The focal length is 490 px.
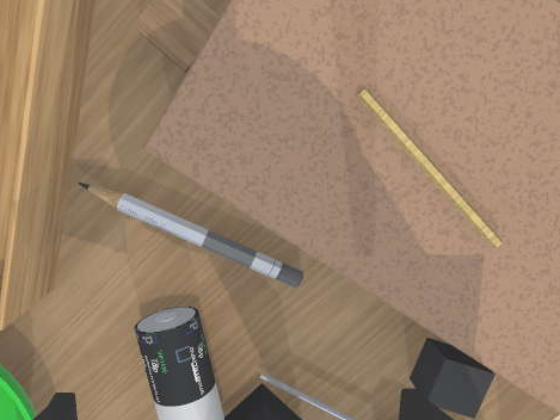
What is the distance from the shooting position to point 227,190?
15.3cm

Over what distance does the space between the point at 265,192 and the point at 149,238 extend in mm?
114

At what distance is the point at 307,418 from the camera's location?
269mm

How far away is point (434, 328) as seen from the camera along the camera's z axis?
0.165 m

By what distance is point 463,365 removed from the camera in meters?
0.242

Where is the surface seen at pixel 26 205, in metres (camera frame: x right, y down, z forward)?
(-0.106, -0.002, 0.194)

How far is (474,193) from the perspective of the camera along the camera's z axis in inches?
6.26

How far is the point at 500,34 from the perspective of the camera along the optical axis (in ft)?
0.499

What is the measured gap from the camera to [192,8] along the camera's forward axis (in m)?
0.205

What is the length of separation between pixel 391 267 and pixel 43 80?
0.150 m

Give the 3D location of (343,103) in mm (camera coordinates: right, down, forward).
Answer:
(18, -32, 152)

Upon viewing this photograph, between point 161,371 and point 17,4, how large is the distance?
18.9 cm

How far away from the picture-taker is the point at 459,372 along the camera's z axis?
242 millimetres
